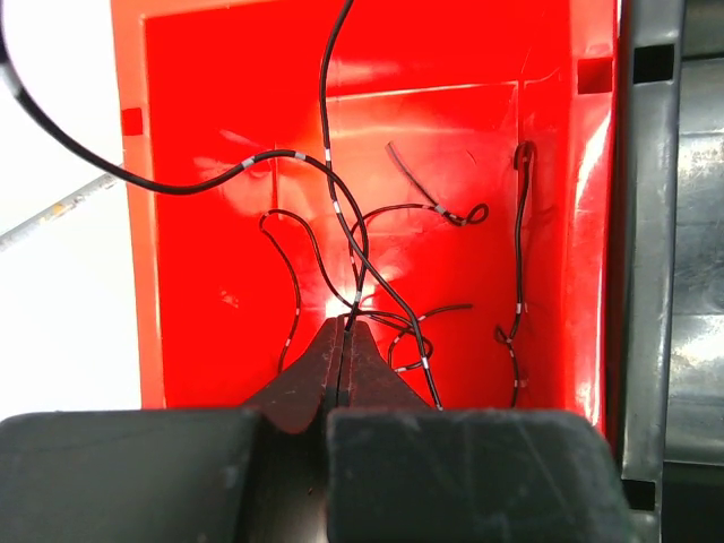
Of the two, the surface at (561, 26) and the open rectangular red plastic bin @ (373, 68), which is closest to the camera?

The surface at (561, 26).

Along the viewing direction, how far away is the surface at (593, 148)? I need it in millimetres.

94 millimetres.

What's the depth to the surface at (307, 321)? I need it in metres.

0.192 metres.

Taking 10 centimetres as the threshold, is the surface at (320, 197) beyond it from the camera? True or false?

True.

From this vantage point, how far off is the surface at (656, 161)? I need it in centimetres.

8.9 centimetres.

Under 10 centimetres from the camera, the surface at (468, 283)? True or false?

False.

